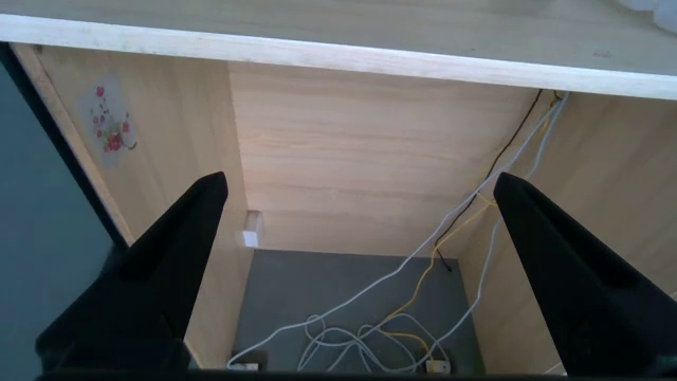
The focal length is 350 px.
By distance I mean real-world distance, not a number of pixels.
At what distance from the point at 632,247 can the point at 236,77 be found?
87.1 centimetres

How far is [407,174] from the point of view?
104.4cm

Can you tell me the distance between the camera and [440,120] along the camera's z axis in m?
0.912

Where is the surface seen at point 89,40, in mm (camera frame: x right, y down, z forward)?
(-157, -98, 219)

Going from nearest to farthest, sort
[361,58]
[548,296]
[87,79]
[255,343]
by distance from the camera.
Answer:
1. [548,296]
2. [361,58]
3. [87,79]
4. [255,343]

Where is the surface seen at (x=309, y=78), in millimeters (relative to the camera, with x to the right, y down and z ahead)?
(-74, -278, 824)

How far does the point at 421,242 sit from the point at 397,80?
2.137 ft

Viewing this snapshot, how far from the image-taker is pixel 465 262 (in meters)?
1.284

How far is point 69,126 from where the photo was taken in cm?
30.2

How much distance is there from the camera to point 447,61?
22.5 cm

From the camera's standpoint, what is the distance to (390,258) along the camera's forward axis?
1327 mm

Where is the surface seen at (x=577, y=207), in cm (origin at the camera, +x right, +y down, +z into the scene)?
(52.0, 2.0, 78.7)

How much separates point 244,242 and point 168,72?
2.321 ft

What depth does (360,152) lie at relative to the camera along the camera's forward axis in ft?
3.225

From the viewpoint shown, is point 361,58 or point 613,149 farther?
point 613,149

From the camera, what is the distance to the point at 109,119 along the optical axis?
353 millimetres

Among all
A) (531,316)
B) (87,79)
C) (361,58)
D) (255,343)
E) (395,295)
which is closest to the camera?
(361,58)

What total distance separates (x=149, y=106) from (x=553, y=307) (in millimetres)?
477

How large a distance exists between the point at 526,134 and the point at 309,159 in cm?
57.3

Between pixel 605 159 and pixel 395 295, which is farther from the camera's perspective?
pixel 395 295

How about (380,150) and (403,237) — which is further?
(403,237)

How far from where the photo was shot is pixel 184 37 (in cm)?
21.8

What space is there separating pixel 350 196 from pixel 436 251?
1.389 feet
